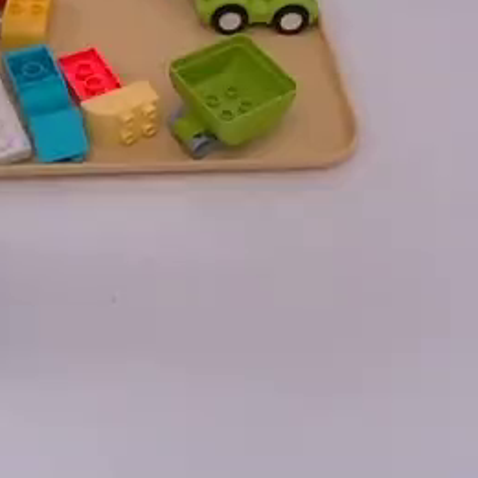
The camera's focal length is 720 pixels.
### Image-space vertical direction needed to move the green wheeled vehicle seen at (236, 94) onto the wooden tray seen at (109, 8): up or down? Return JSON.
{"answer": "up"}

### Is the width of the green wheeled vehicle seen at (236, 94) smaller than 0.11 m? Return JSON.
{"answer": true}

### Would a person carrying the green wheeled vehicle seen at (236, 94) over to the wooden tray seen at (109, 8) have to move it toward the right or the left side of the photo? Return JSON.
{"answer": "left"}

